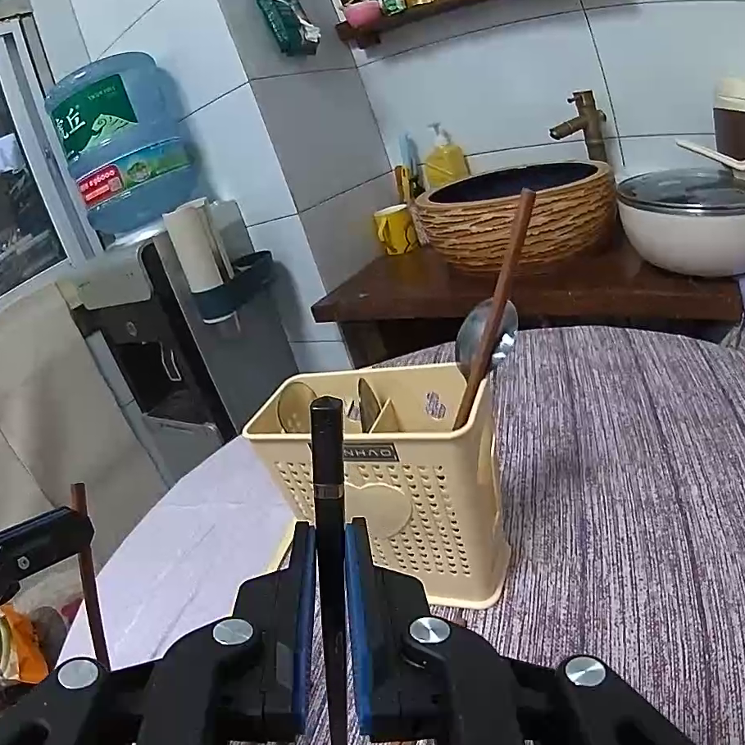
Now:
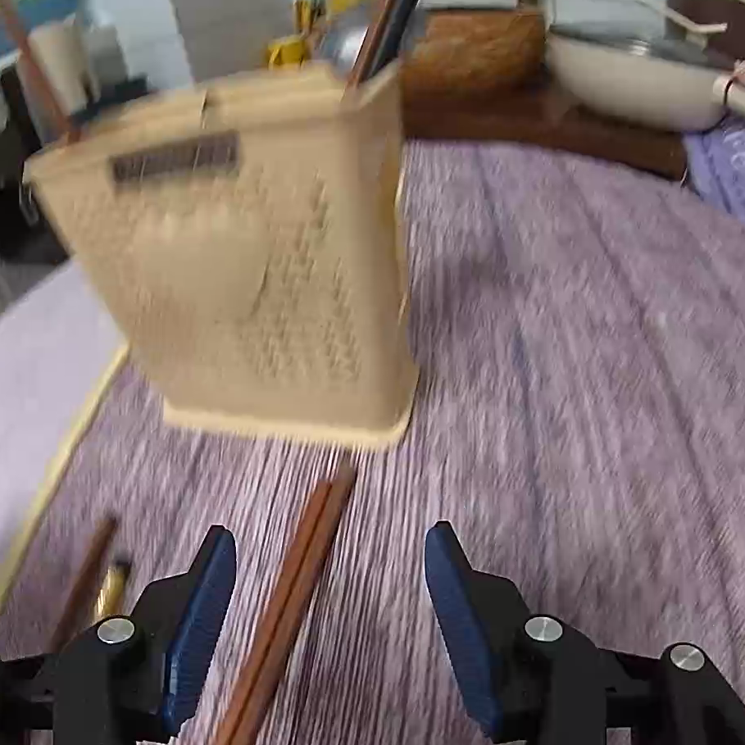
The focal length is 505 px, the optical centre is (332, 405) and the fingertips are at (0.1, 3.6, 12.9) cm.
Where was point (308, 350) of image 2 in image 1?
[435, 555]
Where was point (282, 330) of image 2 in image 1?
[418, 544]
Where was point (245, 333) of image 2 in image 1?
[394, 544]
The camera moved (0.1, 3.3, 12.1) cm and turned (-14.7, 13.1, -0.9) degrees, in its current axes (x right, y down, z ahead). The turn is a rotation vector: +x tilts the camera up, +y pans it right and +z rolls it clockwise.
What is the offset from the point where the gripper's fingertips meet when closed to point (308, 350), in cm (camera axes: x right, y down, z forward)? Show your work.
In image 1: (435, 555)
Lens distortion: too large to triangulate
Estimated depth ≈ 19.9 cm
Right of the camera = (x - centre x) · depth / focal length = (308 - 332) · 19.9 / 505 = -0.9 cm
Down from the camera = (y - centre y) · depth / focal length = (350 - 405) · 19.9 / 505 = -2.2 cm
Offset = (right, down, depth) - fingertips = (-0.9, -2.2, 19.9) - (0.1, 3.6, 12.9) = (-1.0, -5.8, 7.0) cm
Between the fingers? no
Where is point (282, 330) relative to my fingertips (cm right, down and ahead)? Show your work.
In image 1: (418, 544)
Lens distortion: too large to triangulate
Estimated depth ≈ 19.4 cm
Right of the camera = (x - centre x) · depth / focal length = (282 - 332) · 19.4 / 505 = -1.9 cm
Down from the camera = (y - centre y) · depth / focal length = (330 - 405) · 19.4 / 505 = -2.9 cm
Offset = (right, down, depth) - fingertips = (-1.9, -2.9, 19.4) - (0.1, 3.6, 12.9) = (-2.0, -6.5, 6.5) cm
Between the fingers? no
